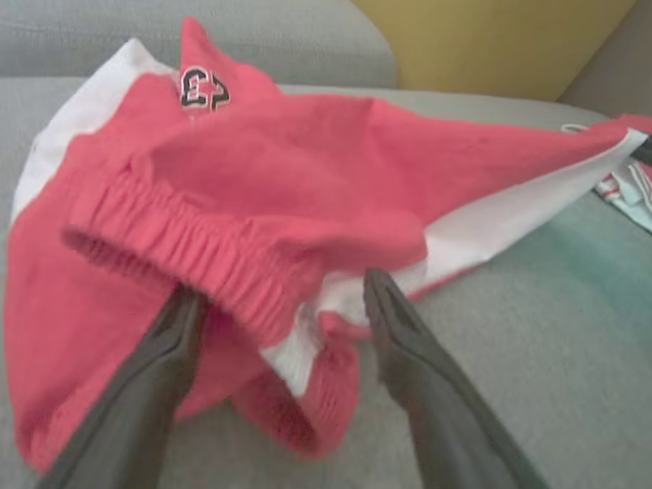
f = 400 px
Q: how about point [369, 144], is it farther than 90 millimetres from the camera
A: yep
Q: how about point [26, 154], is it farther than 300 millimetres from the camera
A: nope
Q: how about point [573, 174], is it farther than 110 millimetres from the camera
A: yep
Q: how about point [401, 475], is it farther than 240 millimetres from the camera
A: nope
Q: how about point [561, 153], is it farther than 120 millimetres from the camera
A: yep
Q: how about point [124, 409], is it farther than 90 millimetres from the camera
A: nope
